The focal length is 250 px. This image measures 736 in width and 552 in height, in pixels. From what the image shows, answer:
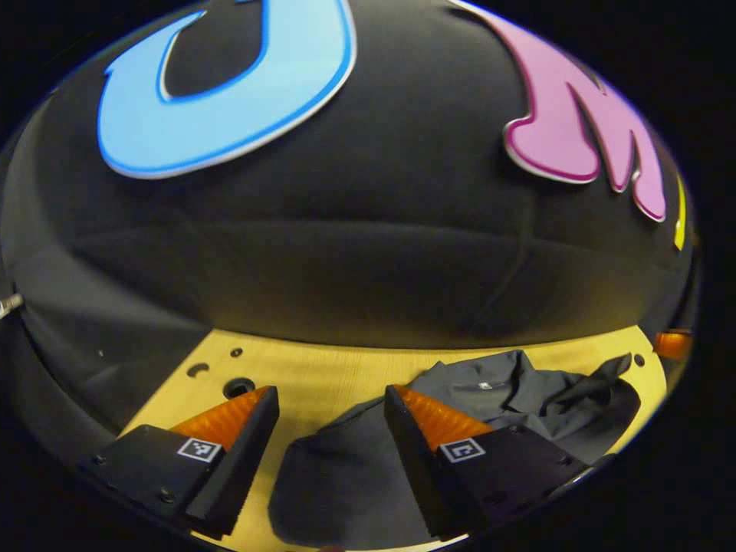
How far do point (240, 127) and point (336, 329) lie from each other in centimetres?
28.4

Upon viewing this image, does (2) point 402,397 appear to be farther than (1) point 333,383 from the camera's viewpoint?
No

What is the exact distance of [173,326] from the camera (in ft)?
1.239

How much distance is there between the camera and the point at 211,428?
2.80 inches

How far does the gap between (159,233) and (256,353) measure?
0.285 m

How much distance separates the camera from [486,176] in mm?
157

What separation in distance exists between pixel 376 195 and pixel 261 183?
0.301 ft

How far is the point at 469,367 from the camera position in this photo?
332 millimetres

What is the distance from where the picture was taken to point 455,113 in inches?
4.99

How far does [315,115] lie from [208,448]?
8.36 inches

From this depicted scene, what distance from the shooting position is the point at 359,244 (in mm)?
210

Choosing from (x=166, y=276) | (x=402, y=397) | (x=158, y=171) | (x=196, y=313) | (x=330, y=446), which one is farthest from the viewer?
(x=196, y=313)

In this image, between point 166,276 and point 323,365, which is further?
point 323,365

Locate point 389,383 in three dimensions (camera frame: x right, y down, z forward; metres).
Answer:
(0.036, 0.179, 0.331)

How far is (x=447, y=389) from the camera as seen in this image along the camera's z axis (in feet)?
0.989

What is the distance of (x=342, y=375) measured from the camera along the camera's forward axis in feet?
1.137

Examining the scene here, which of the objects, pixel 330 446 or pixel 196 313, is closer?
pixel 330 446

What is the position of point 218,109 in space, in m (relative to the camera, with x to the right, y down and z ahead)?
(-0.106, -0.148, 0.118)

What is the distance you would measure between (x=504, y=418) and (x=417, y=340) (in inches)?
7.51

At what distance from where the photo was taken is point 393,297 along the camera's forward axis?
0.842 ft

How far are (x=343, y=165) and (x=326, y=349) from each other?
33.8 cm

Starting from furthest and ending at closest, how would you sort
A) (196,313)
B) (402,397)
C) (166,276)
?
(196,313) → (166,276) → (402,397)

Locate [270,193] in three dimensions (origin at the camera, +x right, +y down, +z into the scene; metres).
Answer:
(-0.077, -0.077, 0.177)
